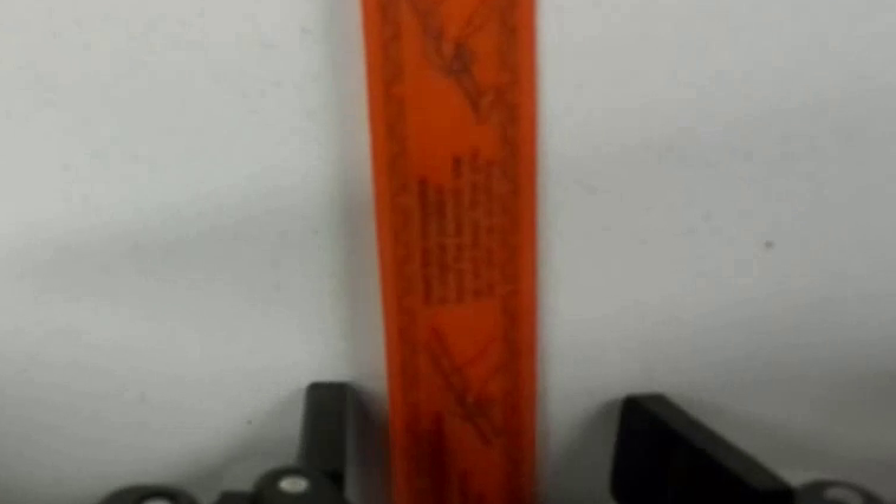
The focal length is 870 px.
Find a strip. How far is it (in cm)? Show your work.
Pixel: (460, 225)
Edge pixels: (380, 271), (537, 269)
Span in the image = sqrt((537 - 380)**2 + (271 - 269)**2) = 157 px
Real span ~ 2.7 cm
Distance from the camera = focal length * real span / span in the image = 870 * 2.7 / 157 = 15.0 cm
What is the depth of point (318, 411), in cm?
14.9
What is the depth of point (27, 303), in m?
0.16
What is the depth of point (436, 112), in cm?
14.0
